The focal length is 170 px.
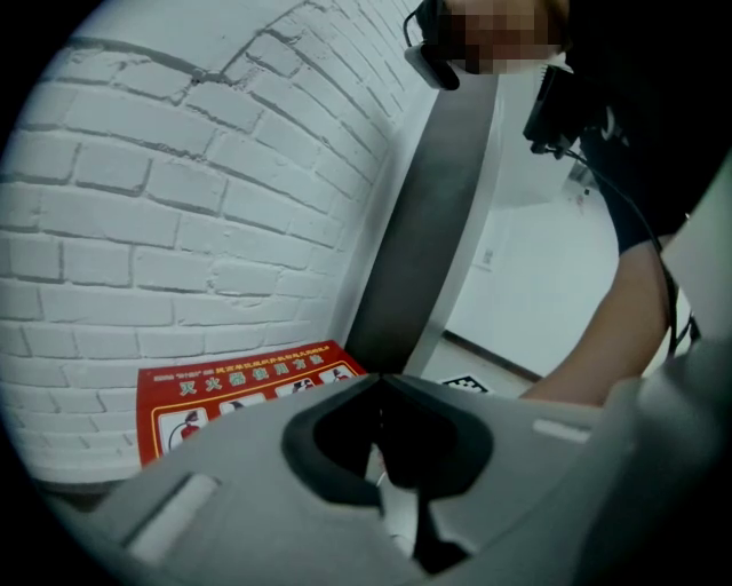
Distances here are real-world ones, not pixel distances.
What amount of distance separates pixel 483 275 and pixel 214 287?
292.2 centimetres

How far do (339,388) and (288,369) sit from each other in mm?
225

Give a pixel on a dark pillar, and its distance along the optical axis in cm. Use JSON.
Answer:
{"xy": [423, 229], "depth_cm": 40.2}

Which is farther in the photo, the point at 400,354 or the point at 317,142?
the point at 400,354

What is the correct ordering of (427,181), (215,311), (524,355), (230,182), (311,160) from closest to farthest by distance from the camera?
(230,182) < (215,311) < (311,160) < (427,181) < (524,355)

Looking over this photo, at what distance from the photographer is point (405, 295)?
42.5cm

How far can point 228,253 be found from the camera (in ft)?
0.738

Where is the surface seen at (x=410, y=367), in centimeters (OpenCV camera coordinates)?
(11.2, 21.8, 46.3)

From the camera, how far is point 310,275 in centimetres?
37.2

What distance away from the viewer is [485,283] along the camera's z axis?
7.665 ft

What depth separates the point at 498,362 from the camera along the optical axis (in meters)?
2.050

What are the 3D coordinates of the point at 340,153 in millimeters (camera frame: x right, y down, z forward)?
(-63, -286, 299)

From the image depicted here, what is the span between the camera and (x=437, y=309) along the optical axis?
0.424 m

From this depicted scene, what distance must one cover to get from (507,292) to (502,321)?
425mm

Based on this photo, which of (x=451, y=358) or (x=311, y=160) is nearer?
(x=311, y=160)

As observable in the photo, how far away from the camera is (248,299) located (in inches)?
11.04

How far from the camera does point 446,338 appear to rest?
2.490 m

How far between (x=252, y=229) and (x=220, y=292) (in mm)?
118
